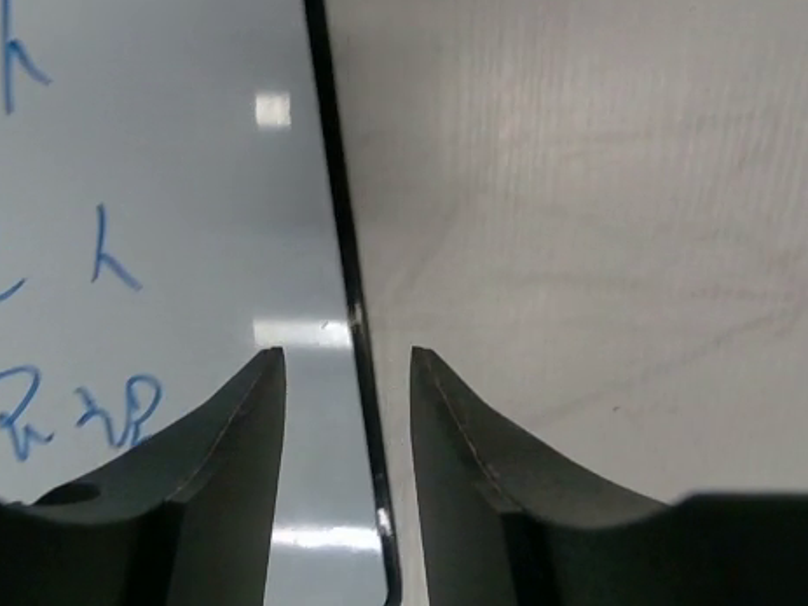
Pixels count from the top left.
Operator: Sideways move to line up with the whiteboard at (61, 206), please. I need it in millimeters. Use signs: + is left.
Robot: 86
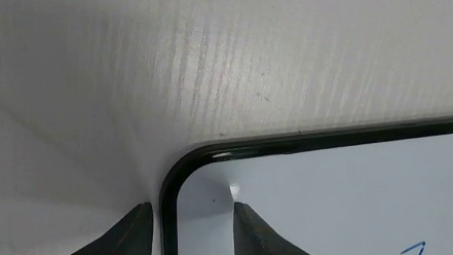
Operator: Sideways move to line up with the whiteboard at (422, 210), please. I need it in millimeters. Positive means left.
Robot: -110
